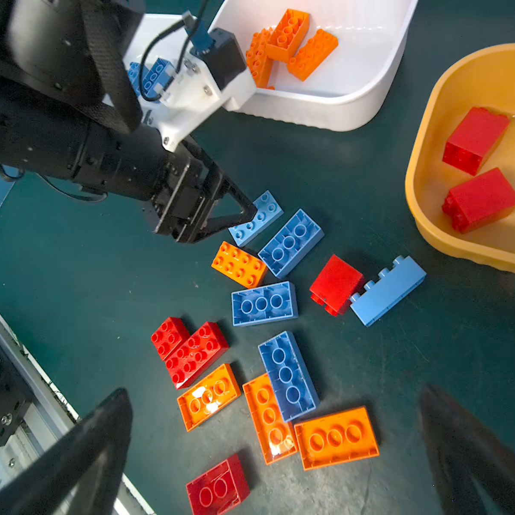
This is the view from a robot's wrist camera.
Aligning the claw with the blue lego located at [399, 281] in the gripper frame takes 0.112 metres to the right and 0.045 metres down.
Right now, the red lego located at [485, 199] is 0.247 metres from the gripper tips.
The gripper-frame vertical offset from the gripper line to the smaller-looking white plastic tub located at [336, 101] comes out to 0.081 metres up.
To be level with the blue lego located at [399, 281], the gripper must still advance 0.145 metres.
